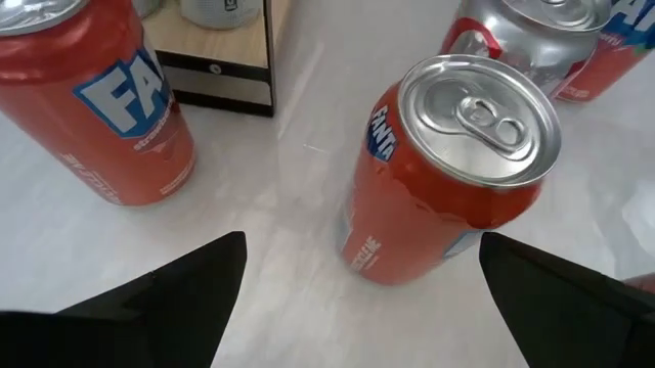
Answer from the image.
<question>If only the right half of the picture were blacked out, would the silver can at (537, 35) be mostly blacked out too?</question>
<answer>Yes.</answer>
<question>Moving straight at a fixed speed, which of the silver can at (537, 35) or the red Fanta can at (626, 42) would take the camera more seconds to touch?</question>
<answer>The red Fanta can.</answer>
<question>With a depth crop keeping only points farther than some threshold, which of the silver can at (537, 35) or the red Fanta can at (626, 42) could be kept while the other is removed?</question>
<answer>The red Fanta can.</answer>
